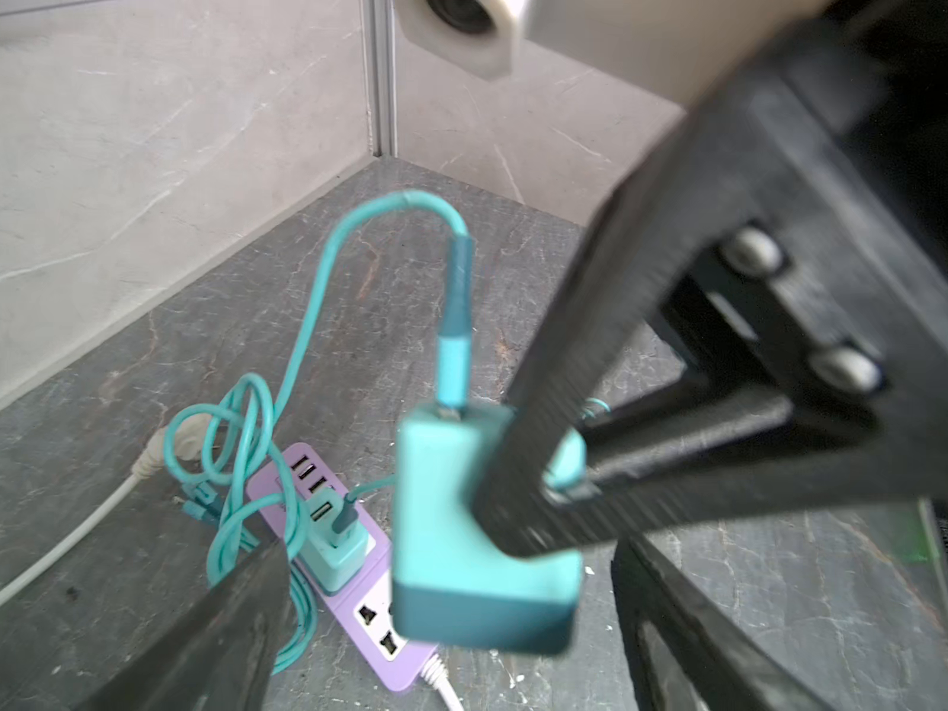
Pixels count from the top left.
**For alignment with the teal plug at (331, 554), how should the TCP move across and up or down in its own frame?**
left: 2.5 inches and down: 4.1 inches

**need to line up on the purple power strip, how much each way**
left: 1.1 inches and down: 6.5 inches

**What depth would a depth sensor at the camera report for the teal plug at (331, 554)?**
8.3 inches

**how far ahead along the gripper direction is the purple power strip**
2.4 inches

